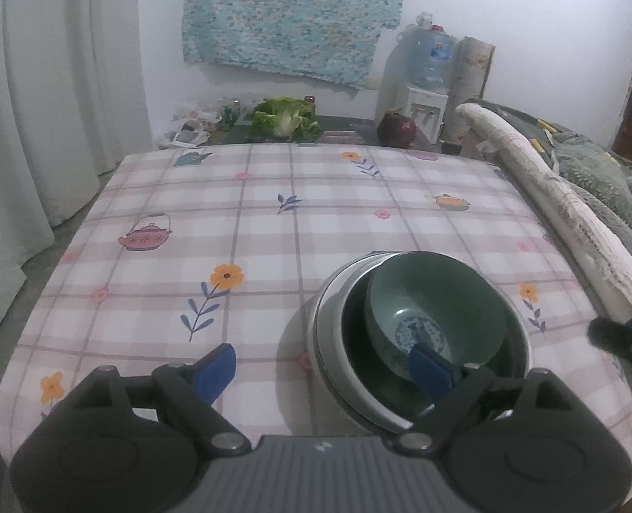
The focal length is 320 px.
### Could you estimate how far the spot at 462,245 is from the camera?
39.4 centimetres.

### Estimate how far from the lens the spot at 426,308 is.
27.5 centimetres.

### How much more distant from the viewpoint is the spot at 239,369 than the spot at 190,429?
18.6 centimetres.

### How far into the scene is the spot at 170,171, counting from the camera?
49.1 centimetres.

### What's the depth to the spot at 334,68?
181.4 centimetres.

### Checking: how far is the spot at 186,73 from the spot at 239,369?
218.7 centimetres.

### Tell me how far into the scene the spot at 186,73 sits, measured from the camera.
176.7 centimetres.

